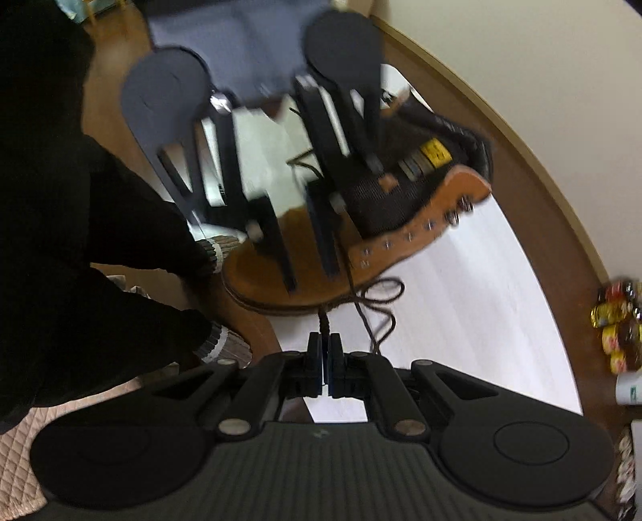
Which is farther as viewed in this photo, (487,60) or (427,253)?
(487,60)

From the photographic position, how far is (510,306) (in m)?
0.355

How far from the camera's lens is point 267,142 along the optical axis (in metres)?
0.361

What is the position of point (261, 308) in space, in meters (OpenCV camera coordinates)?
(-0.057, 0.033, 0.261)

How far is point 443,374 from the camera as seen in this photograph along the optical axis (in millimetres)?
78

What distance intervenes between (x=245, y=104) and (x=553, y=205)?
1842mm

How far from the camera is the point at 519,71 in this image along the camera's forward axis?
3.467ft

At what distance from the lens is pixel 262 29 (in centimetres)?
8.2

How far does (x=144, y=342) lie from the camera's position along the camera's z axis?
0.418 metres

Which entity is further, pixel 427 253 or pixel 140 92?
pixel 427 253

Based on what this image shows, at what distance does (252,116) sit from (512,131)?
1.641 m

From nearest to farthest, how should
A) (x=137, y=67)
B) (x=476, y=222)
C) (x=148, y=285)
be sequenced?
1. (x=137, y=67)
2. (x=476, y=222)
3. (x=148, y=285)

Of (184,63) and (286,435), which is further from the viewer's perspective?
(184,63)

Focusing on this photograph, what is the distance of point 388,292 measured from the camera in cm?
34.2

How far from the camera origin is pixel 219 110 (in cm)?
9.7

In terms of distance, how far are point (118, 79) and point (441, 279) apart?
2077 mm

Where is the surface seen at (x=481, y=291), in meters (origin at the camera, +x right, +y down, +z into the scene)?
(0.207, 0.026, 0.357)

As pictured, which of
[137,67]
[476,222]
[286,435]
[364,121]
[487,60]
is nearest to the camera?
[286,435]

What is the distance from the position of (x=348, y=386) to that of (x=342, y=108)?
105mm

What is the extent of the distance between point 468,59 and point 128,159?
190.9 centimetres

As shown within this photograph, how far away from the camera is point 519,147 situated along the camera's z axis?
135.4 cm

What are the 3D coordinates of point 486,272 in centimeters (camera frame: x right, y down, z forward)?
(22.1, 0.1, 36.7)

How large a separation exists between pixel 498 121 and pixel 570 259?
89.9 centimetres
